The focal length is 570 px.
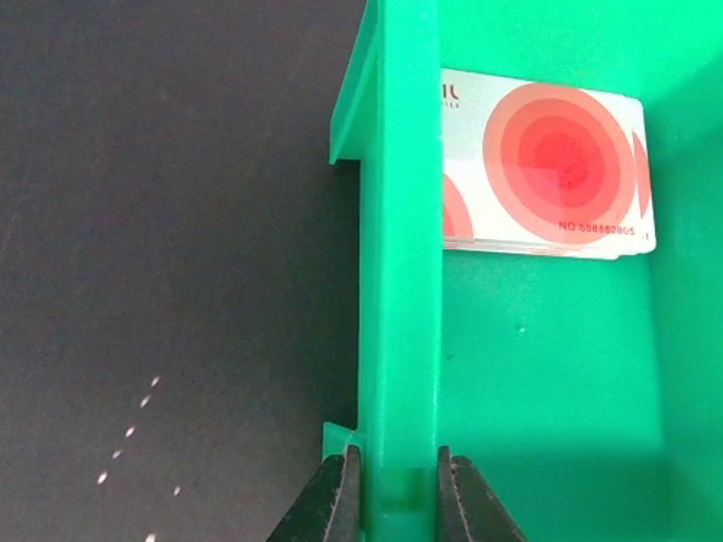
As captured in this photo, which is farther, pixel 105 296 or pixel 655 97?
pixel 655 97

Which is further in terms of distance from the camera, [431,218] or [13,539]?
[13,539]

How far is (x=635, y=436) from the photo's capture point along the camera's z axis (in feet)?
0.566

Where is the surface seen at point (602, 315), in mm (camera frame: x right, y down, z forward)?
(78, 14, 180)

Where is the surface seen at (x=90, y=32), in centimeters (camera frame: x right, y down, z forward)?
(-8.0, -7.1, 17.5)

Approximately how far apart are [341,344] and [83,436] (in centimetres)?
7.2

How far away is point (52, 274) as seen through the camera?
15.7 centimetres

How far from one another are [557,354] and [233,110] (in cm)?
12.5

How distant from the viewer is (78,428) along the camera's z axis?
0.150 m

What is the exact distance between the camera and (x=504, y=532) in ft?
0.208

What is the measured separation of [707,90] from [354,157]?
4.28 inches

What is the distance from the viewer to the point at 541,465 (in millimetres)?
166

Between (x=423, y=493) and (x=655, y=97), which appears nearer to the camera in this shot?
(x=423, y=493)

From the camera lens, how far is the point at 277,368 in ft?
0.532

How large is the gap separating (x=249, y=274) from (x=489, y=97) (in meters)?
0.091

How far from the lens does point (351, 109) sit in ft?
0.490

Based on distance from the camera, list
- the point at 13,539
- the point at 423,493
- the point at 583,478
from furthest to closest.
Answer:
1. the point at 583,478
2. the point at 13,539
3. the point at 423,493

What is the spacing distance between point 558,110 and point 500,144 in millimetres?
24

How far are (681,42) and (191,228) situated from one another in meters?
0.149

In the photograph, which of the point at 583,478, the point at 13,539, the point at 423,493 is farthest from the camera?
the point at 583,478

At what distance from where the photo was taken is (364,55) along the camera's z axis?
5.03 inches

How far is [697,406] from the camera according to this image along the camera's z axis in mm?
163

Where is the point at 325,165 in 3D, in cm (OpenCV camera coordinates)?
(-1.1, -3.3, 17.9)
